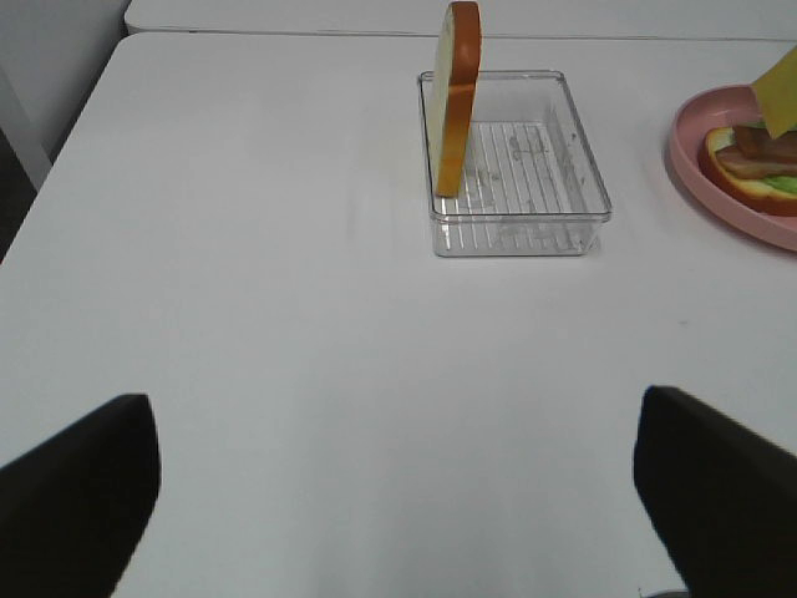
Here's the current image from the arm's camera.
Q: Left or right of the gripper: the brown crust at (466, 56)?
A: right
Q: Compute the distance along the gripper's forward axis from the finger tips to the brown crust at (466, 56). In mm, please. Roughly is fine.
A: 363
Q: Looking through the wrist camera, do I go up or down to face the brown crust at (466, 56) head-on?
A: up
